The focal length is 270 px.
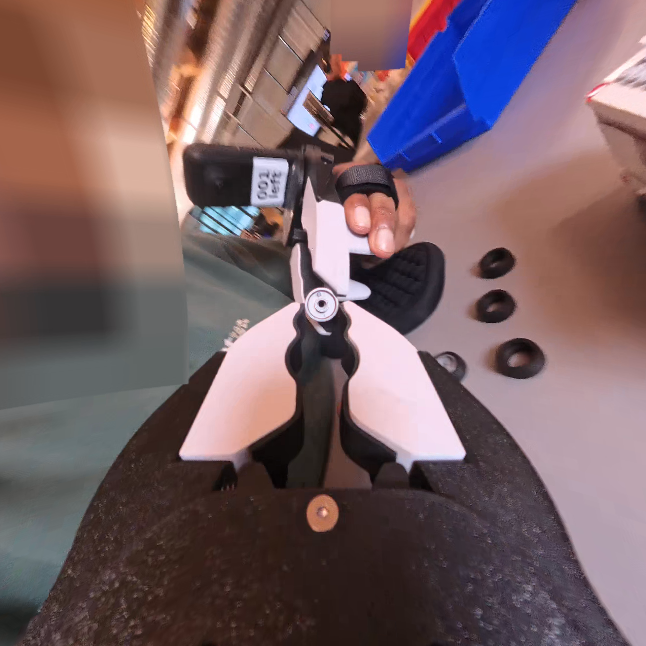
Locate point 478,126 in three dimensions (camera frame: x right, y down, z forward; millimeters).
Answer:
(208, -263, 362)

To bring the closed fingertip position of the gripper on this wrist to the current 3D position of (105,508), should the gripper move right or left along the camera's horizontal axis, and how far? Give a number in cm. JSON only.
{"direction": "left", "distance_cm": 4.3}

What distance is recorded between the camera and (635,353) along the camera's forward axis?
13.0 cm

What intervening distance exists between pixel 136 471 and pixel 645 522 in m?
0.173

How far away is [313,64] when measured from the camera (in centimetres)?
460.4

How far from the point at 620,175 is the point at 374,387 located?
246 mm

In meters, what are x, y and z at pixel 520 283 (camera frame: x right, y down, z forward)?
(0.146, -0.029, 0.200)

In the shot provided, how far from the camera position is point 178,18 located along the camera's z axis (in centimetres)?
280.3

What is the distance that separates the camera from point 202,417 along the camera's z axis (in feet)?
0.234

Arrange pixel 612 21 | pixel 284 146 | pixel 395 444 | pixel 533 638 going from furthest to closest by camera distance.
1. pixel 284 146
2. pixel 612 21
3. pixel 395 444
4. pixel 533 638

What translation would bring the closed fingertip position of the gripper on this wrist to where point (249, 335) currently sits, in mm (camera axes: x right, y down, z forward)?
(-27, 13, -41)

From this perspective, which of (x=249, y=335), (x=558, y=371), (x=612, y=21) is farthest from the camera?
(x=612, y=21)

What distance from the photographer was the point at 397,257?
0.337m

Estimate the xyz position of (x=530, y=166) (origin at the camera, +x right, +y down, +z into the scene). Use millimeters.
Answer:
(200, -151, 261)

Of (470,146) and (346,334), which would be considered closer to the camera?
(346,334)

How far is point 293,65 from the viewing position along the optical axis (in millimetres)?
5000

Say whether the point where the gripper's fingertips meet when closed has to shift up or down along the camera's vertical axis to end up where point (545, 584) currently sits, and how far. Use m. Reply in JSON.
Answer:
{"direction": "down", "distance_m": 0.049}

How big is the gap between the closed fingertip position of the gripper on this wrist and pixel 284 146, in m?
1.221

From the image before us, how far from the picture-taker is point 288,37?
4844 millimetres

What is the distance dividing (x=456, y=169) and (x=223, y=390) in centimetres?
43.7

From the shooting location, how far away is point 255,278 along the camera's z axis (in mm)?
392

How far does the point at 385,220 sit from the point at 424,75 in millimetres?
551

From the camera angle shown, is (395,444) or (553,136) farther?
(553,136)

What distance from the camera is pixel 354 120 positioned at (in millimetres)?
2601

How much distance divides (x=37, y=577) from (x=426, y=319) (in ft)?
1.055

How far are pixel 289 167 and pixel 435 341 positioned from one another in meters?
0.194
